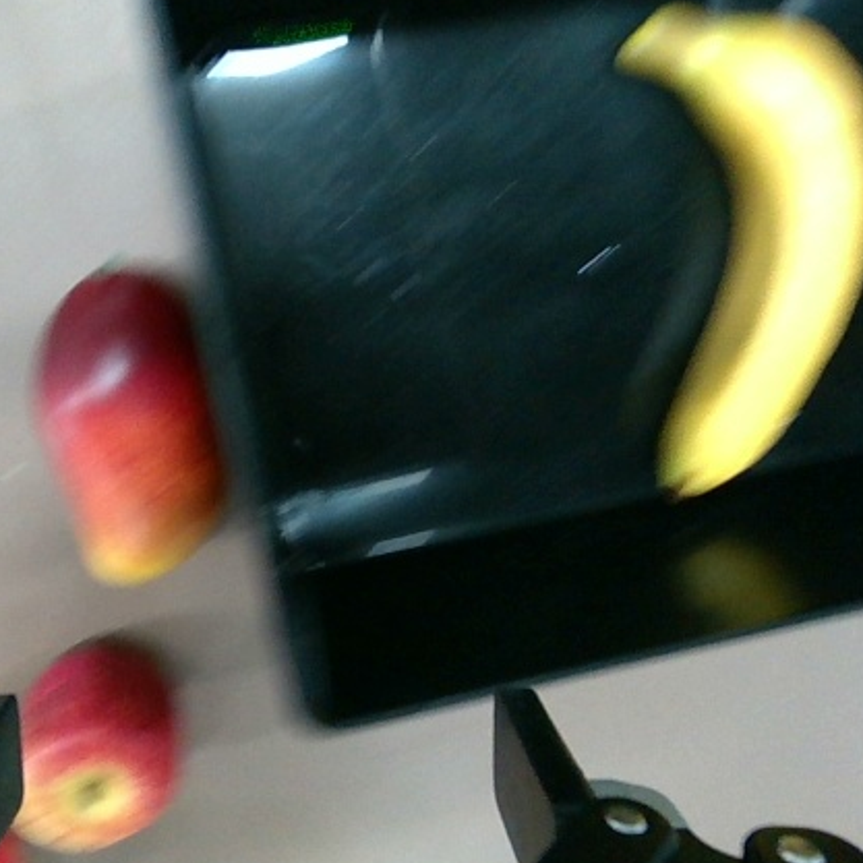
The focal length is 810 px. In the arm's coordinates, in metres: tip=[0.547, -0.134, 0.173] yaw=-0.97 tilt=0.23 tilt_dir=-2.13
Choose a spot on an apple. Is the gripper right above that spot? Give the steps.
Apple: at (102, 750)
Spot straight below the gripper: (252, 523)
Gap right in the picture ≈ -0.058 m
Gap up in the picture ≈ -0.099 m
Picture right, in the arm's axes = (cos(yaw), sin(yaw)) = (cos(-0.97), sin(-0.97)) = (0.565, -0.825)
Picture up, in the arm's axes = (-sin(yaw), cos(yaw)) = (0.825, 0.565)
Move = gap right × picture right + gap up × picture up = -0.058 × (0.565, -0.825) + (-0.099) × (0.825, 0.565) = (-0.114, -0.008) m
New position = tip + move = (0.547, -0.134) + (-0.114, -0.008) = (0.433, -0.142) m
Distance to move = √((-0.114)² + (-0.008)²) = 0.114 m
Lined up (within 0.02 m)? 0.114 ≥ 0.02, so no
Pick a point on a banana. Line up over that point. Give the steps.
Banana: at (772, 87)
Spot straight below the gripper: (252, 523)
Gap right in the picture ≈ 0.199 m
Gap up in the picture ≈ 0.131 m
Picture right, in the arm's axes = (cos(yaw), sin(yaw)) = (cos(-0.97), sin(-0.97)) = (0.565, -0.825)
Picture up, in the arm's axes = (-sin(yaw), cos(yaw)) = (0.825, 0.565)
Move = gap right × picture right + gap up × picture up = 0.199 × (0.565, -0.825) + 0.131 × (0.825, 0.565) = (0.221, -0.090) m
New position = tip + move = (0.547, -0.134) + (0.221, -0.090) = (0.768, -0.224) m
Distance to move = √(0.221² + (-0.090)²) = 0.239 m
Lined up already (within 0.02 m)? 0.239 ≥ 0.02, so no
